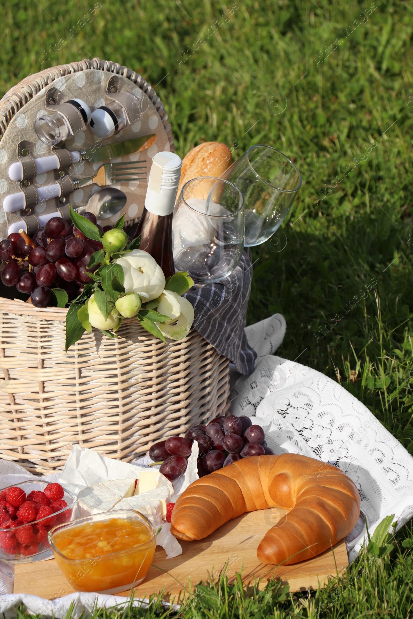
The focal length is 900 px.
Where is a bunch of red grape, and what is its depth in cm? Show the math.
Location: (211, 446)
Edge pixels: (151, 459), (263, 433)
Apparent size = sqrt((263 - 151)^2 + (459 - 433)^2) = 115 px
Physical size ≈ 14.8 cm
Depth = focal length * physical size / apparent size = 900 * 14.8 / 115 = 115.8 cm
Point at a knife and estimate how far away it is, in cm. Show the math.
Location: (88, 155)
Edge pixels: (8, 172), (155, 140)
Apparent size = sqrt((155 - 8)^2 + (172 - 140)^2) = 150 px
Physical size ≈ 21.2 cm
Depth = focal length * physical size / apparent size = 900 * 21.2 / 150 = 127.2 cm
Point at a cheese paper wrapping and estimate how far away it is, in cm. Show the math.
Location: (112, 470)
Edge pixels: (69, 455), (181, 547)
Apparent size = sqrt((181 - 69)^2 + (547 - 455)^2) = 145 px
Physical size ≈ 18.3 cm
Depth = focal length * physical size / apparent size = 900 * 18.3 / 145 = 113.6 cm
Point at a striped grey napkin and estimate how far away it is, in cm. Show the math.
Location: (227, 314)
Edge pixels: (241, 373), (244, 249)
Apparent size = sqrt((244 - 241)^2 + (373 - 249)^2) = 124 px
Physical size ≈ 17.0 cm
Depth = focal length * physical size / apparent size = 900 * 17.0 / 124 = 123.4 cm
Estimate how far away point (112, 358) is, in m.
1.11
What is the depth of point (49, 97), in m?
1.18
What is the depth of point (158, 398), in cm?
117.3
